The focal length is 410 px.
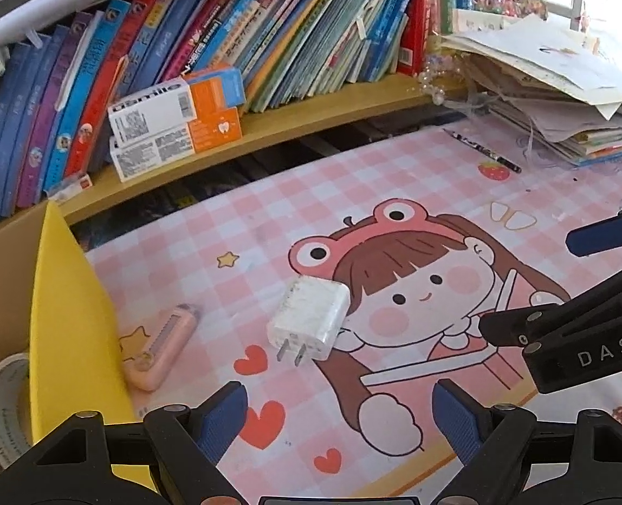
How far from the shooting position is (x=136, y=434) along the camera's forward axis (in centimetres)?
8.4

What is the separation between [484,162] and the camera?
440 mm

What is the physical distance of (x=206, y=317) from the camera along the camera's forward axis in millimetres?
311

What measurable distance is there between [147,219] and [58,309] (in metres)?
0.326

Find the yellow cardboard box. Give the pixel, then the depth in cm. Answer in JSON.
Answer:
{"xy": [69, 317], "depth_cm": 21.1}

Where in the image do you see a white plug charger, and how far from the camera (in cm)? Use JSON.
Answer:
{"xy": [309, 310], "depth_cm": 27.0}

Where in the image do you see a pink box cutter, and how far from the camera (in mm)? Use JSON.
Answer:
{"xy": [161, 346], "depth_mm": 276}

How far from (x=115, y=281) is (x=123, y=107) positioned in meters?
0.179

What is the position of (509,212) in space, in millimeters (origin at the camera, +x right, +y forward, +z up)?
(197, 368, 43)

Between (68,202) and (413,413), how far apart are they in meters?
0.415

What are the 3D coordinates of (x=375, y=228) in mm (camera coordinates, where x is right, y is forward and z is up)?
(59, 369, 23)

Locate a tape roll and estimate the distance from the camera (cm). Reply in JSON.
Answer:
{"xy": [7, 415], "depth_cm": 20.1}

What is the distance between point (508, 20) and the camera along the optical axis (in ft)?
1.649

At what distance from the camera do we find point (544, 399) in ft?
0.734

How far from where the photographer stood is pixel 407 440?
221 millimetres

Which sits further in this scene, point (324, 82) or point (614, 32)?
point (614, 32)

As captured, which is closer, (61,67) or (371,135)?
(61,67)

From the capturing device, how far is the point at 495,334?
177 mm

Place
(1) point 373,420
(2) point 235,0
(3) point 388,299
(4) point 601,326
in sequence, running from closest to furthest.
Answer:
(4) point 601,326 < (1) point 373,420 < (3) point 388,299 < (2) point 235,0

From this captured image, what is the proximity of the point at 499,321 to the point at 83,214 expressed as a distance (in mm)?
412

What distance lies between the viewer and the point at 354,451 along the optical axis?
0.220 meters
